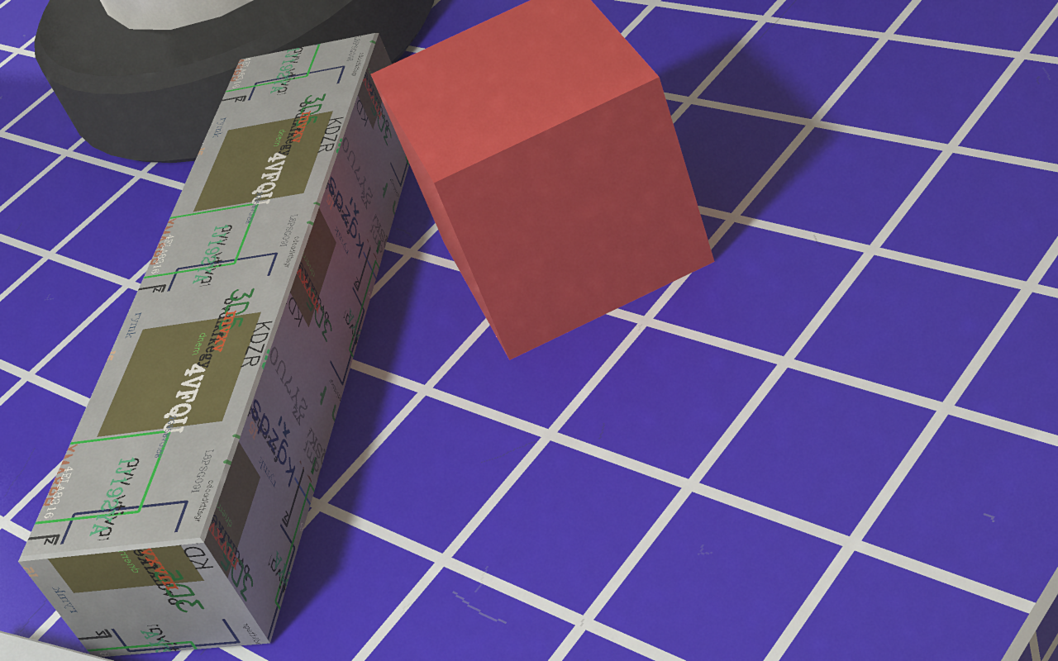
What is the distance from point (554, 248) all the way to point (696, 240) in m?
0.039

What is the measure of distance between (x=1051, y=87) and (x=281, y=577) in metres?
0.235

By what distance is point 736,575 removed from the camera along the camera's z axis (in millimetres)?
349

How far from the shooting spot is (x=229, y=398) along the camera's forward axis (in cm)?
38.2

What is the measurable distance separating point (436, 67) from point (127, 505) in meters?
0.136

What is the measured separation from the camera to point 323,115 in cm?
46.2

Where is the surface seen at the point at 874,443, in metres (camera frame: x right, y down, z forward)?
(0.076, 0.025, 0.364)

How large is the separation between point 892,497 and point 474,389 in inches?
4.46

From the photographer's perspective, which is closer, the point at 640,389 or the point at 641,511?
the point at 641,511

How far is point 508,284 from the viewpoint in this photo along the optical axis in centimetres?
40.7

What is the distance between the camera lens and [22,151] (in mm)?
579

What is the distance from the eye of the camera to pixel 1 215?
1.808 ft

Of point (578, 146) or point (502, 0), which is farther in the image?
point (502, 0)

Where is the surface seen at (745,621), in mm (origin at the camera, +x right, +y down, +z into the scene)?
(44, 60, 340)

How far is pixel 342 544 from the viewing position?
1.281 ft

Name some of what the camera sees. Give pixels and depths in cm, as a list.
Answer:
- box [228, 367]: 39.1 cm

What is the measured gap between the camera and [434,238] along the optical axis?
0.469 meters

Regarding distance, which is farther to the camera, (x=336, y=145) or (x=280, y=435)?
(x=336, y=145)
